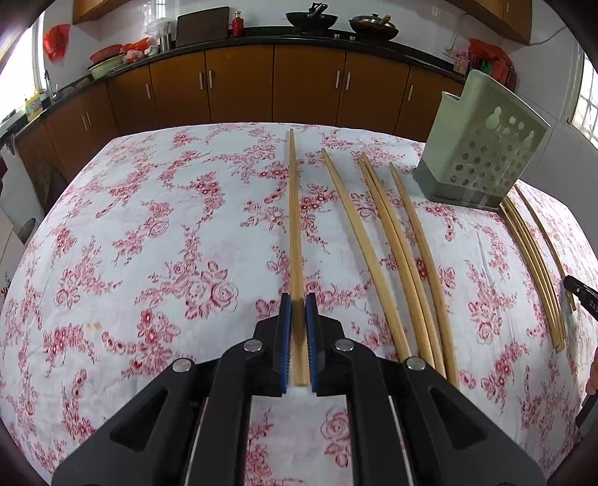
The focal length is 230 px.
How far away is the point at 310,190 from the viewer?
19.7 cm

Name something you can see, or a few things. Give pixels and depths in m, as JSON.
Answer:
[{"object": "utensil holder", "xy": [482, 150], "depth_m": 0.152}, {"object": "table", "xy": [150, 232], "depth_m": 0.156}]

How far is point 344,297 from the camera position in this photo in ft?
0.445

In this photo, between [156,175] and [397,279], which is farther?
[156,175]

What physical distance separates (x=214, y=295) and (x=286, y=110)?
1.301 m

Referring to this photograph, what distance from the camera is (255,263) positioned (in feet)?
0.481

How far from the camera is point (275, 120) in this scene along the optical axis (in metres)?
1.216

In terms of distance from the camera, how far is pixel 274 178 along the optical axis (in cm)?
20.4

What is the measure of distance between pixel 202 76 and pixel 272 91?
418 mm

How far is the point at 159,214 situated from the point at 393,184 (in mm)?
222

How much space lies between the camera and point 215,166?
214 millimetres

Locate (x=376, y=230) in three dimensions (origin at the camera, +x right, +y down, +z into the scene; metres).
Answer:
(0.061, -0.010, 0.173)

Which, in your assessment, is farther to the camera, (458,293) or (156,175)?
(156,175)

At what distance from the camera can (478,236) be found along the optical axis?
180mm

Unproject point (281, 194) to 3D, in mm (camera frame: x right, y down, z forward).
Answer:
(-14, -40, 190)

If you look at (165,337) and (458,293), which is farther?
(458,293)

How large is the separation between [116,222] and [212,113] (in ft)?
4.226

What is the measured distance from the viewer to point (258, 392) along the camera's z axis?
0.199 feet
